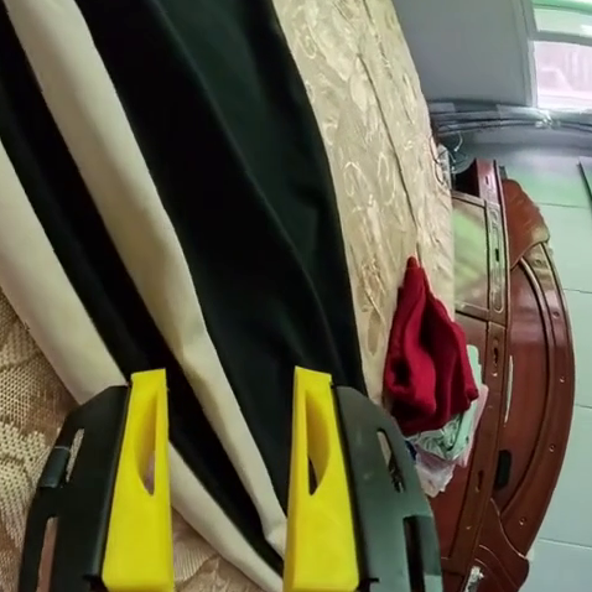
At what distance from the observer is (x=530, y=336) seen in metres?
1.495

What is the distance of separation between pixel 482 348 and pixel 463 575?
2.957 ft

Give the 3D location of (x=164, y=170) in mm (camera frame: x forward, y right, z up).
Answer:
(184, -70, 73)

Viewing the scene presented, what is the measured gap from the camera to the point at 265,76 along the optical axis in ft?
0.926

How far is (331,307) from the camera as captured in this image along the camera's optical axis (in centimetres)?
37.4

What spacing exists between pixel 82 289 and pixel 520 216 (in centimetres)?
230.8

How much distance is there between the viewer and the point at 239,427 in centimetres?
20.8

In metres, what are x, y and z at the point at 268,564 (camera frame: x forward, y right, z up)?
(0.247, -0.016, -0.234)

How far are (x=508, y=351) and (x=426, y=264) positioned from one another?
1.948 ft

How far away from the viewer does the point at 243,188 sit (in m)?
0.212

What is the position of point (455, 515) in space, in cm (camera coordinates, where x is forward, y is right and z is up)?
(105.7, 62.9, -75.7)

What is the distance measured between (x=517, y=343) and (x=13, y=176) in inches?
71.17

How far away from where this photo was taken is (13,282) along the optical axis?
0.108 m

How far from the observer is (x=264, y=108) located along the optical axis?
11.16 inches

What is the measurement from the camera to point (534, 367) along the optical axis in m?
1.415

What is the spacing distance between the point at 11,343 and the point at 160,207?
8.6 centimetres

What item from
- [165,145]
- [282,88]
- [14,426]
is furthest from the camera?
[282,88]

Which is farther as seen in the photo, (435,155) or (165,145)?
(435,155)

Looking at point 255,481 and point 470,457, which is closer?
point 255,481

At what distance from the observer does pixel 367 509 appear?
2.74 inches

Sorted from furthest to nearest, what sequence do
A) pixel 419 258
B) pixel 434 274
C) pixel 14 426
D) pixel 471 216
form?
pixel 471 216 > pixel 434 274 > pixel 419 258 > pixel 14 426

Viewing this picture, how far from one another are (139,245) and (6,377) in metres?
0.081

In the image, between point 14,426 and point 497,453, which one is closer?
point 14,426
